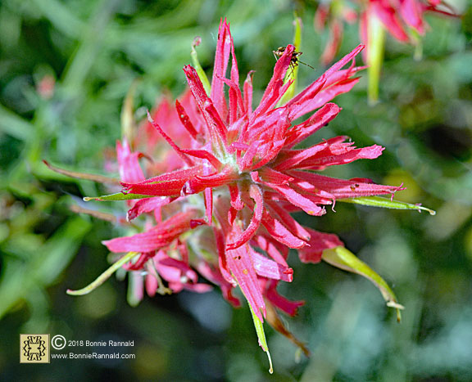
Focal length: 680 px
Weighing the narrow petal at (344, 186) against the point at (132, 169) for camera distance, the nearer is the narrow petal at (344, 186).
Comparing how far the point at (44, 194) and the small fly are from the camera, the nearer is the small fly.
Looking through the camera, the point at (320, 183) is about 0.13 m away.
